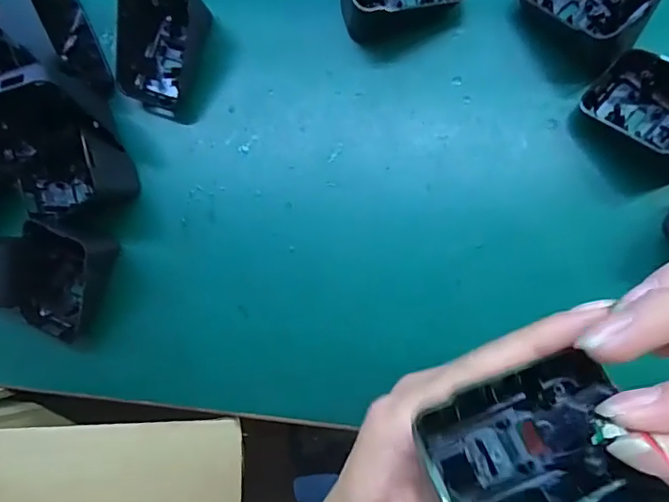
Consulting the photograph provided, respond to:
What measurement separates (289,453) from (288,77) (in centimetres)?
23.3

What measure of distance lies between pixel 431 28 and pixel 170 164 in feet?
0.57

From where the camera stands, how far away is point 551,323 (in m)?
0.17

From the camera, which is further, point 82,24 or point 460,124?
point 82,24

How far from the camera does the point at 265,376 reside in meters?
0.32

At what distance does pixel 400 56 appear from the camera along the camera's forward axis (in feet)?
1.05

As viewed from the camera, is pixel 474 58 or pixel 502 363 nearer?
pixel 502 363

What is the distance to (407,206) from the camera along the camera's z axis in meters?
0.31

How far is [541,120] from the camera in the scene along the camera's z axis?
1.004 ft

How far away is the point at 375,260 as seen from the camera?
1.030 feet

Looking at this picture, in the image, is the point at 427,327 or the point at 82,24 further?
the point at 82,24

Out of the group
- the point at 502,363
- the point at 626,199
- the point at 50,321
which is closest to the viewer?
the point at 502,363

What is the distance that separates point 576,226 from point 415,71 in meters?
0.13

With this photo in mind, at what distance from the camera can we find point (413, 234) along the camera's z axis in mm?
309

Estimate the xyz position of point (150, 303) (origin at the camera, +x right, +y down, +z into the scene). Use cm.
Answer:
(-11.2, 3.2, 32.3)

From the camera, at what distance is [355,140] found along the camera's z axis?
12.59 inches

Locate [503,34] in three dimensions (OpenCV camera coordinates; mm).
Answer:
(97, -124, 318)

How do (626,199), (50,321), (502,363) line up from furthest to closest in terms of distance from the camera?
(50,321), (626,199), (502,363)

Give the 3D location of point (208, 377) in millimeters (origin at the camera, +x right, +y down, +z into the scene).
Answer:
(-77, 78, 320)

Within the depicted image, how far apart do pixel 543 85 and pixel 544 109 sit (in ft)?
0.05

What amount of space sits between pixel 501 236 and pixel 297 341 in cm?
13.3

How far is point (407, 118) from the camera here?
0.32 metres

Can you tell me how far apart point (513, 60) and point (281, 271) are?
181mm
